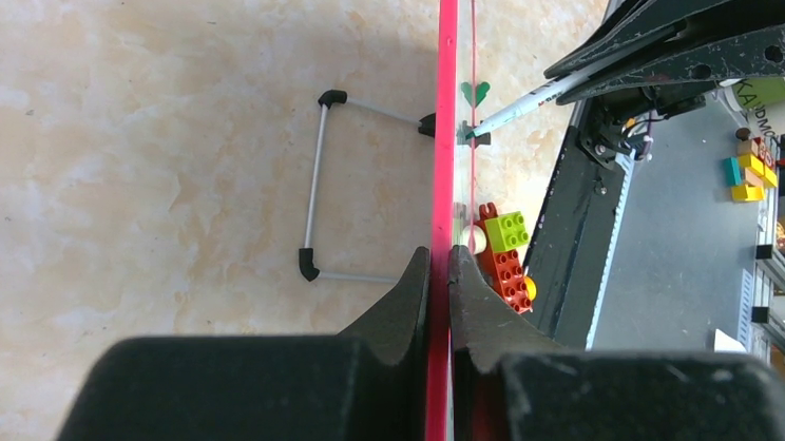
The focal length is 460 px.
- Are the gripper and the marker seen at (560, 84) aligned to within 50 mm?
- No.
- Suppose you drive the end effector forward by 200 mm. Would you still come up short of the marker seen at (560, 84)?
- No.
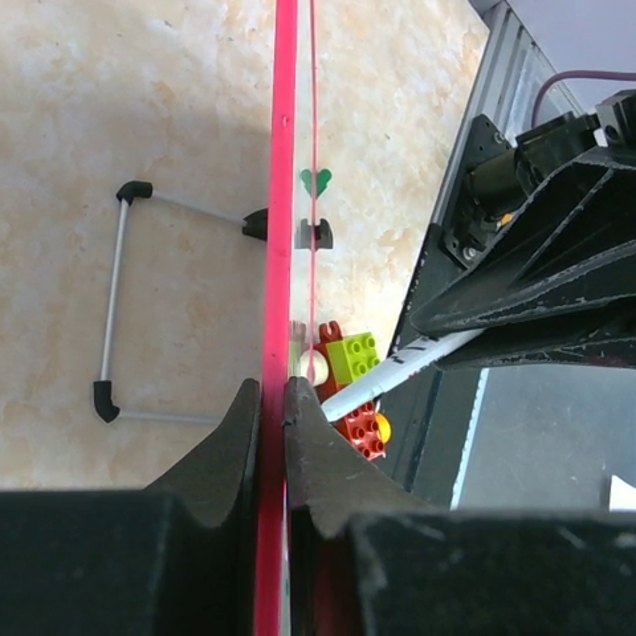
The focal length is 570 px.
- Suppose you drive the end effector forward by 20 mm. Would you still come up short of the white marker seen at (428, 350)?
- Yes.
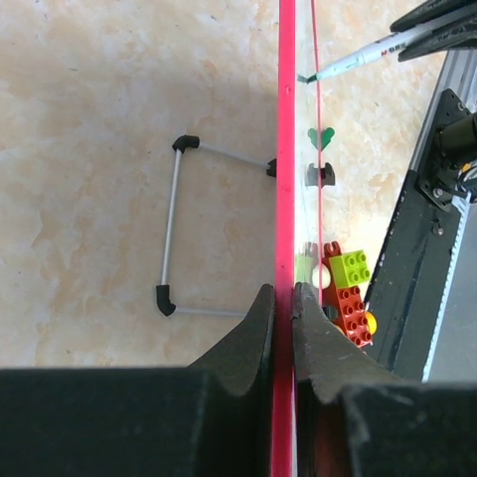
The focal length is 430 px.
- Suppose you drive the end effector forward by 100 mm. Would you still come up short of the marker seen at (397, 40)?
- Yes.
